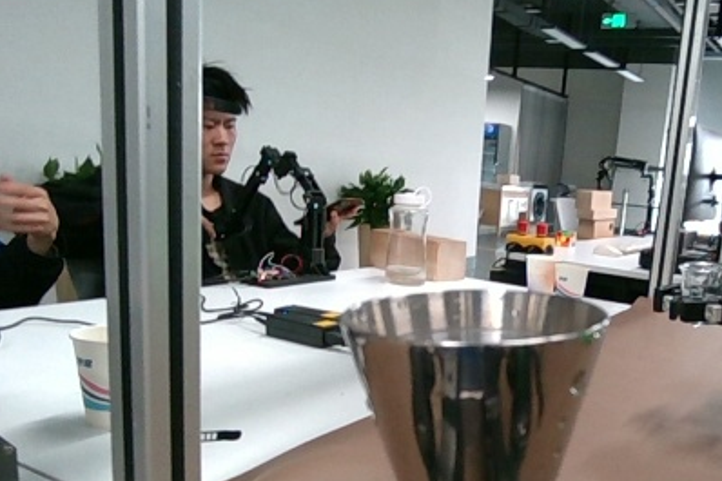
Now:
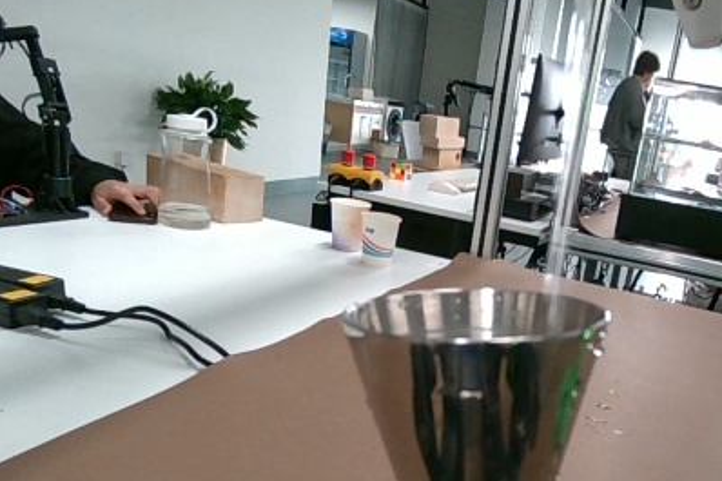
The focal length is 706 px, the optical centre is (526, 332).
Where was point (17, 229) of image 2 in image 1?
[292, 288]
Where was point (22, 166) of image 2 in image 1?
[283, 243]
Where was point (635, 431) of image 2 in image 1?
out of view
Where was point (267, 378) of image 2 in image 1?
hidden
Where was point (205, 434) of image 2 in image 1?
hidden
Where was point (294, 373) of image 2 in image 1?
hidden
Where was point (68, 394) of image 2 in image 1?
hidden
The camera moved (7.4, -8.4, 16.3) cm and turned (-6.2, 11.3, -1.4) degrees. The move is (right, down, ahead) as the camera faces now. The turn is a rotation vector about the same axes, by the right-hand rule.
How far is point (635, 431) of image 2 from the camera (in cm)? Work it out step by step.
Match in image 1: out of view, so can't triangulate
Estimated depth ≈ 72.1 cm
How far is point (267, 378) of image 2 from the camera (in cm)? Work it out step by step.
Match in image 1: hidden, so can't triangulate
Estimated depth ≈ 69.5 cm
